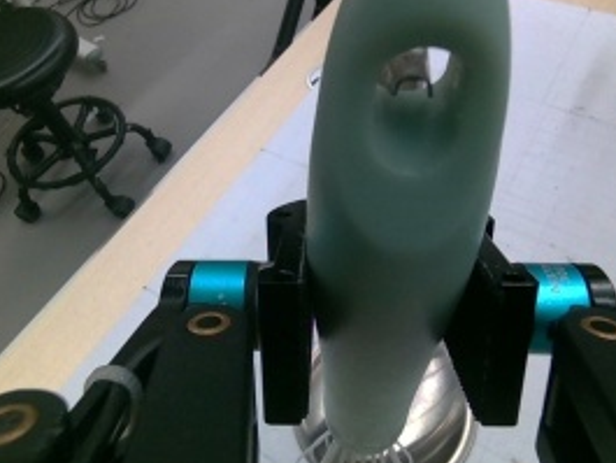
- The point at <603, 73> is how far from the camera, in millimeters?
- The point at <603, 73> sits about 571 mm away.
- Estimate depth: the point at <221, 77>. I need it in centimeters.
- About 159.1 cm from the camera.
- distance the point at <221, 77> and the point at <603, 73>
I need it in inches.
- Close to 48.4 in.
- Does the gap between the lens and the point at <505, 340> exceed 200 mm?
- No
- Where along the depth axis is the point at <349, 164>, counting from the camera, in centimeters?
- Somewhere near 7.5 cm.
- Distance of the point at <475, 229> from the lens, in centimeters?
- Roughly 8.1 cm.
